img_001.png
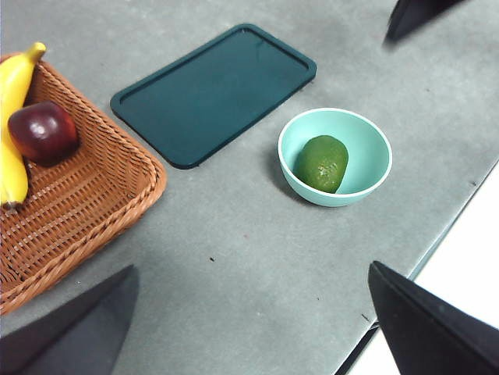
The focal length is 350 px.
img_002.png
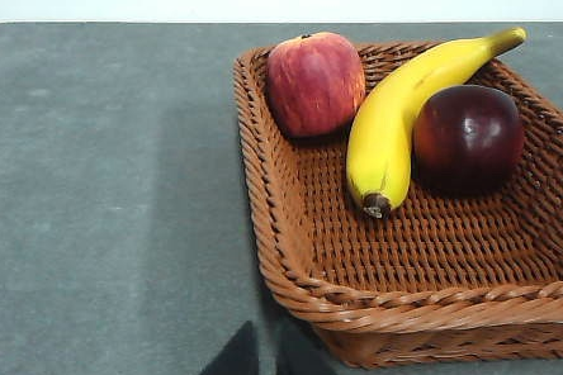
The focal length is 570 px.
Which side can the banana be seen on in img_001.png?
left

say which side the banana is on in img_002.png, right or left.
right

